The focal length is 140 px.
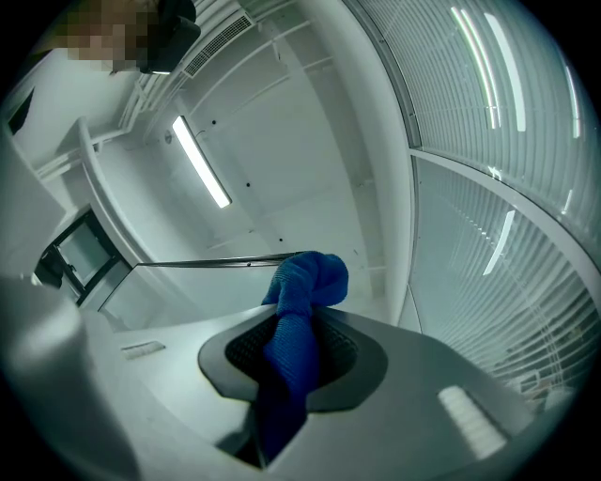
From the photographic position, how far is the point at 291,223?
1817 mm

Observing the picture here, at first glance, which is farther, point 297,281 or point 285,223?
point 285,223

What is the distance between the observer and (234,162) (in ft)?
5.00

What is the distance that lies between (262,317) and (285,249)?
2.00 m

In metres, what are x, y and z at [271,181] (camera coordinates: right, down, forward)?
(-0.358, -0.679, 1.588)

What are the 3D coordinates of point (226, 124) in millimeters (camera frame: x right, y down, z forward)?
(-881, -1343, 1272)

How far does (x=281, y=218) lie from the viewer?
180.7 cm

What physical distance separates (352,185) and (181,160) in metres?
2.26

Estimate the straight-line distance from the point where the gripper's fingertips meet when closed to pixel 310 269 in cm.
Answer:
3.3

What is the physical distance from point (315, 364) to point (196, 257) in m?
2.82

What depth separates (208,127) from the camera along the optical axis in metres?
1.29

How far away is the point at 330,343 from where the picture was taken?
0.08m

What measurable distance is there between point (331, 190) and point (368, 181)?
0.40m

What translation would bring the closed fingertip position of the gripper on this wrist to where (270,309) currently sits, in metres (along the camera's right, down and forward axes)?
(-0.014, -0.005, -0.016)

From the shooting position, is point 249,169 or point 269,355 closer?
point 269,355

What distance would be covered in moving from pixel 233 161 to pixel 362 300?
114.65 inches

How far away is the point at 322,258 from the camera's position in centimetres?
11.8

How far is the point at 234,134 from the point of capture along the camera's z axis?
1339 millimetres

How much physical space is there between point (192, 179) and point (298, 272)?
2.33m

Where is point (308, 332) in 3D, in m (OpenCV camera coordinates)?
(0.004, 0.059, 0.081)

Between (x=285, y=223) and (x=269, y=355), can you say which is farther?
(x=285, y=223)

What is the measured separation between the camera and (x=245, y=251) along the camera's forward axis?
7.338 feet

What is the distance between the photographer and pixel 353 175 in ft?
4.47

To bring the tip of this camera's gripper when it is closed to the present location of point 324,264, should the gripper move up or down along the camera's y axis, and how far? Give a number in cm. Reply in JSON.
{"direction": "up", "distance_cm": 3.2}

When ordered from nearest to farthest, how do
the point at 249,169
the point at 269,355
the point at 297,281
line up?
1. the point at 269,355
2. the point at 297,281
3. the point at 249,169

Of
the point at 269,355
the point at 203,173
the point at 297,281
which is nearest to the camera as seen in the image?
the point at 269,355

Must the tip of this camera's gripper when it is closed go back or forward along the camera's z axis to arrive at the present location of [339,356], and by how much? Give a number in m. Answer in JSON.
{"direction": "back", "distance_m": 0.039}
